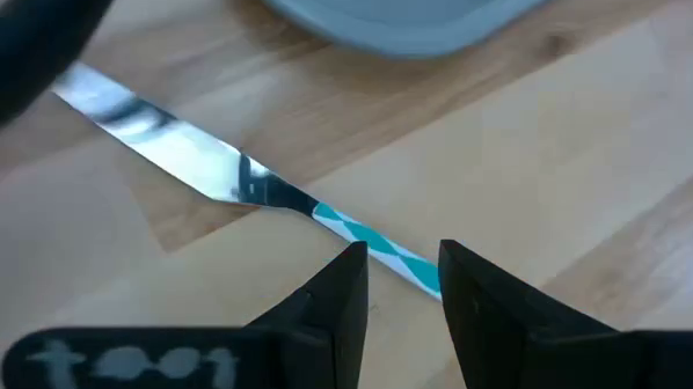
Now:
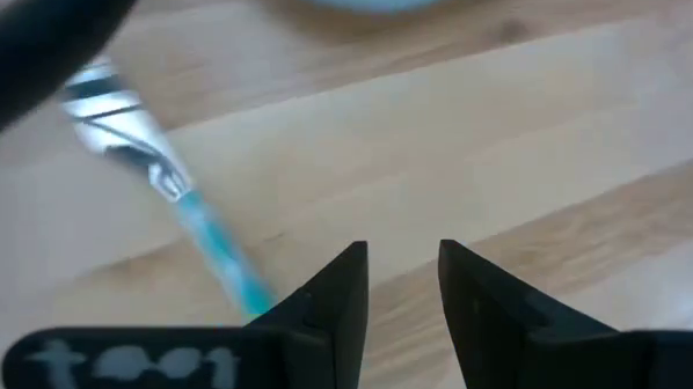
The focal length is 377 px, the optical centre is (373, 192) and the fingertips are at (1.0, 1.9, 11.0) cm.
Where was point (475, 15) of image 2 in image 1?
[519, 34]
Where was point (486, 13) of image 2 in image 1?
[528, 30]
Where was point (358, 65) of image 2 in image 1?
[414, 111]
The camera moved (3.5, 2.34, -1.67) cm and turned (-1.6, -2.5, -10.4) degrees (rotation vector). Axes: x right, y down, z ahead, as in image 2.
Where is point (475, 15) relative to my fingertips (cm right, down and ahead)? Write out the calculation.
Same point in image 1: (519, 34)
Lens distortion: small
Without the rotation = (519, 34) rotated by (1.6, 2.5, 10.4) degrees = (568, 50)
Shift in x = 568 - 475 = 93 px
Pixels from centre = 568 - 373 = 195 px
Depth = (focal length * move right - pixels from centre * move ahead) / shift = (377 * 3.5 - 195 * (-1.67)) / 93 = (1319.5 - (-325.65)) / 93 = 1645.15 / 93 = 17.7 cm
Right of the camera = (x - centre x) * depth / focal length = (475 - 373) * 17.7 / 377 = 4.8 cm
Down from the camera = (y - centre y) * depth / focal length = (15 - 192) * 17.7 / 377 = -8.3 cm
Offset = (right, down, depth) - fingertips = (4.8, -8.3, 17.7) - (1.0, 1.9, 11.0) = (3.8, -10.2, 6.7) cm
Between the fingers? no
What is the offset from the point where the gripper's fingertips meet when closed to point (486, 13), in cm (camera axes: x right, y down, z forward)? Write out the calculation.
Same point in image 1: (528, 30)
Lens distortion: small
Without the rotation = (528, 30) rotated by (1.6, 2.5, 10.4) degrees = (578, 47)
Shift in x = 578 - 486 = 92 px
Pixels from centre = 578 - 373 = 205 px
Depth = (focal length * move right - pixels from centre * move ahead) / shift = (377 * 3.5 - 205 * (-1.67)) / 92 = (1319.5 - (-342.35)) / 92 = 1661.85 / 92 = 18.1 cm
Right of the camera: about 5.4 cm
Down from the camera: about -8.7 cm
Offset = (right, down, depth) - fingertips = (5.4, -8.7, 18.1) - (1.0, 1.9, 11.0) = (4.4, -10.6, 7.1) cm
Between the fingers? no
